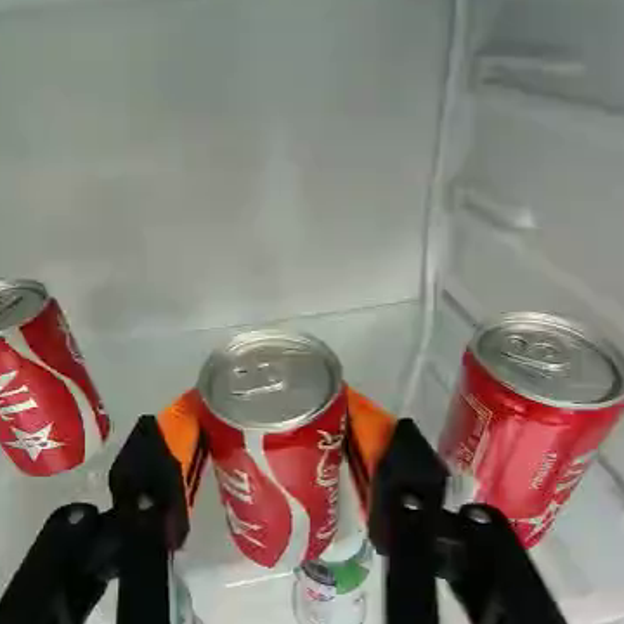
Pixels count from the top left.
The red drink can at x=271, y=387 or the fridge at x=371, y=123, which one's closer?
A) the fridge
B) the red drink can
B
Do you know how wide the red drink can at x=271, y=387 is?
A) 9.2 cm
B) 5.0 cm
B
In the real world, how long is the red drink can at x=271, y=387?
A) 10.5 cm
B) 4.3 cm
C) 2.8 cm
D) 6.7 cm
A
